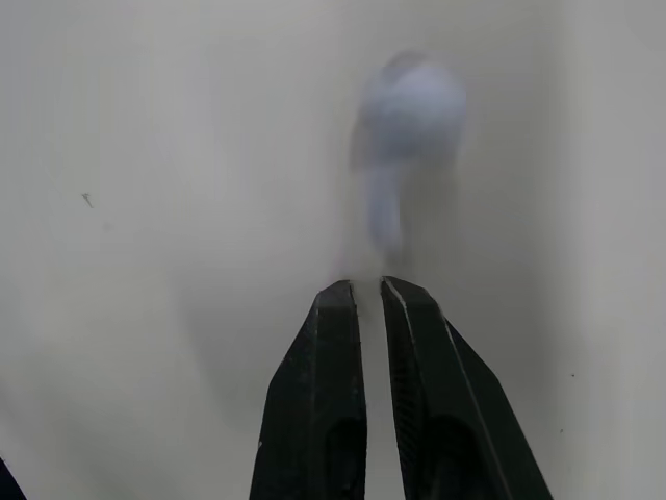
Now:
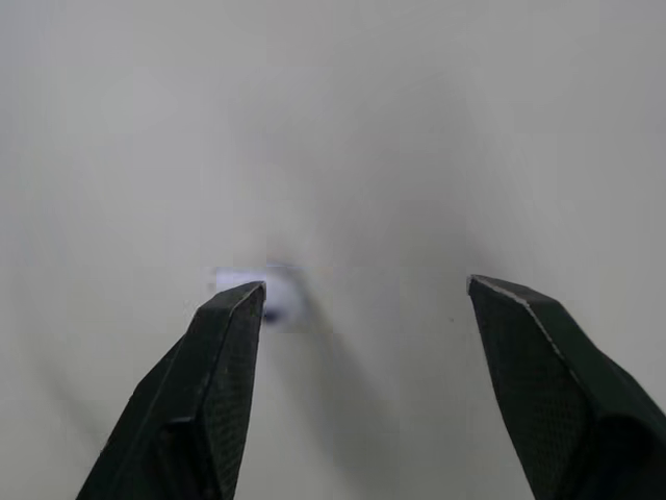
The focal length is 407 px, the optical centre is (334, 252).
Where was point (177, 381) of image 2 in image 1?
on the gripper
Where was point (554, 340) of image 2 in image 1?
on the gripper
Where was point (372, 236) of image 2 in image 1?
[547, 241]
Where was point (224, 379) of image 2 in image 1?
on the gripper
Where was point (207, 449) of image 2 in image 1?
on the gripper
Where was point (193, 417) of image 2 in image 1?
on the gripper
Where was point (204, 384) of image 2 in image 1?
on the gripper
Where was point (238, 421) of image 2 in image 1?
on the gripper
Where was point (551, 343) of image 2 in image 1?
on the gripper
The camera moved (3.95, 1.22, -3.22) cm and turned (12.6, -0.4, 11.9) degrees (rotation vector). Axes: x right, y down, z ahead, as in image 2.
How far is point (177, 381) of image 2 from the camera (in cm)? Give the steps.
Same point in image 1: it moves with the camera, so can't triangulate
Estimated depth ≈ 6.3 cm
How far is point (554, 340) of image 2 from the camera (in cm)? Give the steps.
Same point in image 1: it moves with the camera, so can't triangulate
Estimated depth ≈ 6.6 cm
